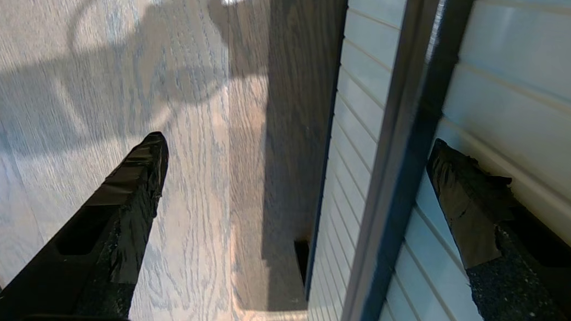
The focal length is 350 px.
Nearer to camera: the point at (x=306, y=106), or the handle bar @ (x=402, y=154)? the handle bar @ (x=402, y=154)
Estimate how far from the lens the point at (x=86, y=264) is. 7.1 centimeters
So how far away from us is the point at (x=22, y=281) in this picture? 6.5 centimeters
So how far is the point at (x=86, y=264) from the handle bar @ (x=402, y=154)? 11.8 centimeters
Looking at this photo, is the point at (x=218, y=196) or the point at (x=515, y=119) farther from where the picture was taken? the point at (x=218, y=196)
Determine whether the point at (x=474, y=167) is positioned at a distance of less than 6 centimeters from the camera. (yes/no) no
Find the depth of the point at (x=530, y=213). 9.4 centimeters
